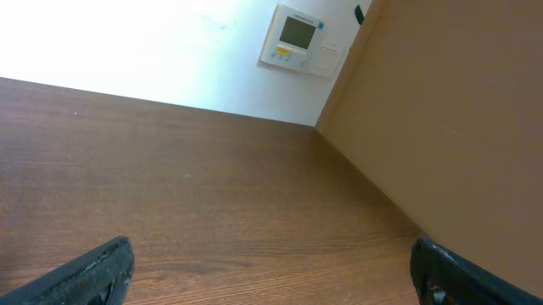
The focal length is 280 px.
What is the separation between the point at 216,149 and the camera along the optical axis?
19.96 inches

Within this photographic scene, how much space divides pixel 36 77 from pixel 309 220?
0.532 m

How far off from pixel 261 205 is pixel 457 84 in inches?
16.47

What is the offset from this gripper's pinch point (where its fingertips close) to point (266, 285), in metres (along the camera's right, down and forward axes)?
(-0.002, 0.110, 0.200)

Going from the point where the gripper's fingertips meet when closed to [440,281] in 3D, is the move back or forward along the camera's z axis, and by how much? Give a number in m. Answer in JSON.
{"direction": "back", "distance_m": 0.017}

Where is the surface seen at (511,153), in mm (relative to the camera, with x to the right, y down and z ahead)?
(375, 4, 422)

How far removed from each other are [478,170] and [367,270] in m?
0.267

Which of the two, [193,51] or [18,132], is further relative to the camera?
[193,51]

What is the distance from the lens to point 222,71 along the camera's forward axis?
615 mm

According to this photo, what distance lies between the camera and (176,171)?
0.410 meters

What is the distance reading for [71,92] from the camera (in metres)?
0.500

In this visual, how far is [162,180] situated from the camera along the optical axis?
0.382 metres

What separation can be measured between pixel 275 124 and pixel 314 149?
12.5 centimetres

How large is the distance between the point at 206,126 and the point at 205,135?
0.146 ft

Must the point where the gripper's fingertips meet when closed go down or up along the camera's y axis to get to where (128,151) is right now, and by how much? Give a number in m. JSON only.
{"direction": "up", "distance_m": 0.035}

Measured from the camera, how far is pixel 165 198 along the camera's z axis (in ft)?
1.158

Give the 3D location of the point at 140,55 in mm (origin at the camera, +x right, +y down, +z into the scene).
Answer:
(-249, -186, 530)

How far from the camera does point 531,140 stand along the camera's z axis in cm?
40.4

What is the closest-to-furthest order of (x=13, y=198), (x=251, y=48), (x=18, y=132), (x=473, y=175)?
(x=13, y=198), (x=18, y=132), (x=473, y=175), (x=251, y=48)

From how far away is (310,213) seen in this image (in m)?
0.440

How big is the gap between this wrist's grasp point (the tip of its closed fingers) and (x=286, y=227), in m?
0.303

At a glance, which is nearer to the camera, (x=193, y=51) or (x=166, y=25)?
(x=166, y=25)

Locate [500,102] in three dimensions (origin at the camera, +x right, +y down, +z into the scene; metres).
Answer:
(0.373, -0.079, 0.440)

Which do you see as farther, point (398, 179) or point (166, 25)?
point (398, 179)

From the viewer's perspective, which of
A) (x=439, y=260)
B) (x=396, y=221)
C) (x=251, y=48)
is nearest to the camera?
(x=439, y=260)

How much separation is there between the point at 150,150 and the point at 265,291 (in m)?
0.277

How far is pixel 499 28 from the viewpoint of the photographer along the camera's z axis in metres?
0.453
